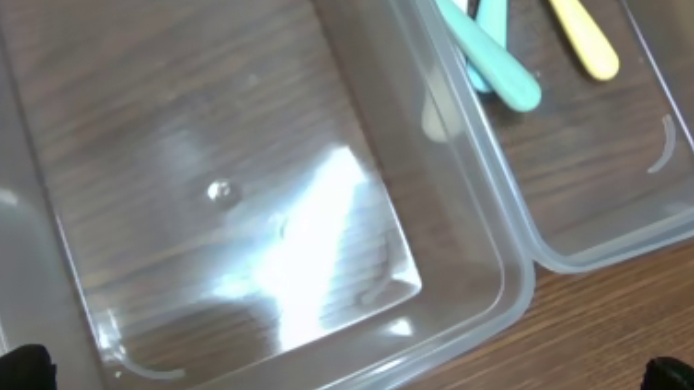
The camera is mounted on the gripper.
Is a left pan the correct fix for the yellow knife seen at (588,37) being off-centre?
No

Is a small rightward camera yaw a good way to centre the yellow knife seen at (588,37)?
Yes

